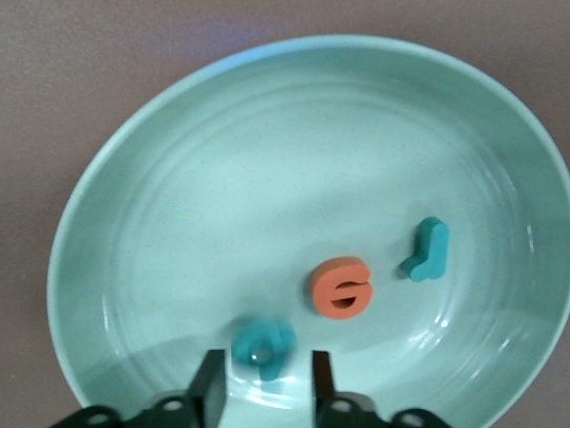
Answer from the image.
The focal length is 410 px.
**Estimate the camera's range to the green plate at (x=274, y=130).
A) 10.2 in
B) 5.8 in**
B) 5.8 in

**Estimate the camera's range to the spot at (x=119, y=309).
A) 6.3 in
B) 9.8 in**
A) 6.3 in

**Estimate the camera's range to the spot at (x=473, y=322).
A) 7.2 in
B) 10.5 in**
A) 7.2 in

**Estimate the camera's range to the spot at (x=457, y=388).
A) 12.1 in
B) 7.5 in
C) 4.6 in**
B) 7.5 in

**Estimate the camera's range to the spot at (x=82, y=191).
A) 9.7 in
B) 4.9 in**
B) 4.9 in

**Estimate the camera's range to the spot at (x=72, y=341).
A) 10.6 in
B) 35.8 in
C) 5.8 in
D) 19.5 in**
C) 5.8 in

